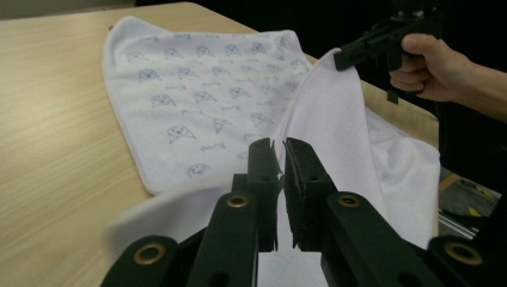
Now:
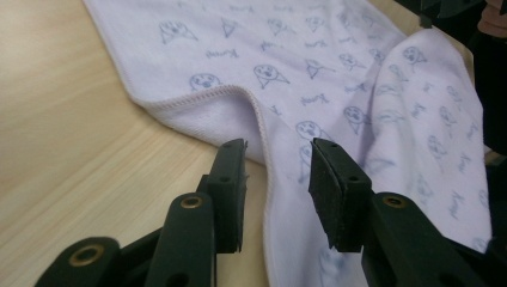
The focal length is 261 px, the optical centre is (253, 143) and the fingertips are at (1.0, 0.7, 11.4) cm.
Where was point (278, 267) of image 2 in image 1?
out of view
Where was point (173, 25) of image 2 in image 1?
[178, 129]
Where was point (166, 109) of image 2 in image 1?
[171, 194]
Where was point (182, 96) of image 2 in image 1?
[182, 183]
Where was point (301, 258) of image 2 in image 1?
out of view
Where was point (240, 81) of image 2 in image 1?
[226, 167]
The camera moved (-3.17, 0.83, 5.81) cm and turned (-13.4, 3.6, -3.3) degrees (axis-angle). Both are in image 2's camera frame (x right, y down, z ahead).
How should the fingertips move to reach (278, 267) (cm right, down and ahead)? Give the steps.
Match in image 1: out of view, so can't triangulate
Depth by eye ≈ 10.2 cm
Right of the camera = (x - centre x) · depth / focal length = (278 - 253) · 10.2 / 261 = 1.0 cm
Down from the camera = (y - centre y) · depth / focal length = (267 - 143) · 10.2 / 261 = 4.8 cm
Offset = (right, down, depth) - fingertips = (1.0, 4.8, 10.2) - (1.0, 0.7, 11.4) = (0.0, 4.1, -1.2) cm
Would closing now pinch that exact spot? no
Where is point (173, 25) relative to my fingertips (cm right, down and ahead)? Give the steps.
Match in image 1: (178, 129)
Lens distortion: small
Without the rotation = (178, 129) rotated by (13.4, -3.6, 3.3) degrees = (159, 60)
Shift in y = 60 - 25 = 35 px
Pixels from centre = 60 - 143 = -83 px
Depth = (focal length · move down - pixels from centre · move ahead) / shift = (261 · 0.83 - (-83) · 5.81) / 35 = (216.63 - (-482.23)) / 35 = 698.86 / 35 = 20.0 cm
Right of the camera = (x - centre x) · depth / focal length = (173 - 253) · 20.0 / 261 = -6.1 cm
Down from the camera = (y - centre y) · depth / focal length = (25 - 143) · 20.0 / 261 = -9.0 cm
Offset = (right, down, depth) - fingertips = (-6.1, -9.0, 20.0) - (1.0, 0.7, 11.4) = (-7.1, -9.7, 8.6) cm
Would closing now pinch that exact spot? no
